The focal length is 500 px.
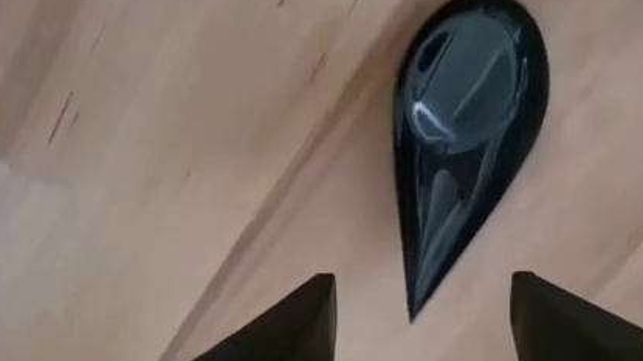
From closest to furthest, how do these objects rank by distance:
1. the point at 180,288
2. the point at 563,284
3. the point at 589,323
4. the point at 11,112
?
the point at 589,323 → the point at 11,112 → the point at 180,288 → the point at 563,284

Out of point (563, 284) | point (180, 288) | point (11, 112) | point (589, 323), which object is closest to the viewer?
point (589, 323)

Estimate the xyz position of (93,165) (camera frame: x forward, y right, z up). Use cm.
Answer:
(14.5, -6.1, 0.4)

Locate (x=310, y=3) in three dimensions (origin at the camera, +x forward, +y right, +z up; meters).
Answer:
(0.141, -0.002, 0.048)

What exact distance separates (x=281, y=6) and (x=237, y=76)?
22 mm

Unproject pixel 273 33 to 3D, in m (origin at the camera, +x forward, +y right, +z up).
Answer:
(0.142, -0.012, 0.040)

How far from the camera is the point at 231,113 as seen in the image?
0.481 feet

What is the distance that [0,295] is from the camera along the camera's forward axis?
0.151 meters

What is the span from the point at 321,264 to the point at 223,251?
1.23 inches

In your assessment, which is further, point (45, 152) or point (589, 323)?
point (45, 152)

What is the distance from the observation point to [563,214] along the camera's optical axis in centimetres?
17.6

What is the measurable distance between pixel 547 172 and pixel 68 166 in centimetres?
15.0

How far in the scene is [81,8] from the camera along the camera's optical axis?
0.133 meters

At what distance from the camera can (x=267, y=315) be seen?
0.083 m

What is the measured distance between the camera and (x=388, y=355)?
183 millimetres

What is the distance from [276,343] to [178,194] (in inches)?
3.46

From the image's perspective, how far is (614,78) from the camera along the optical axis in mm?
163

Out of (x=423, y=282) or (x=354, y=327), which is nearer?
(x=423, y=282)

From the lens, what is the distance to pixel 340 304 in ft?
0.565

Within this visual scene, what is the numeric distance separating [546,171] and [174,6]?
0.128m

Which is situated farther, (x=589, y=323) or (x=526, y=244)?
(x=526, y=244)

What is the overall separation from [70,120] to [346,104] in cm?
7.4

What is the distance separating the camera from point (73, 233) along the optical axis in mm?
150
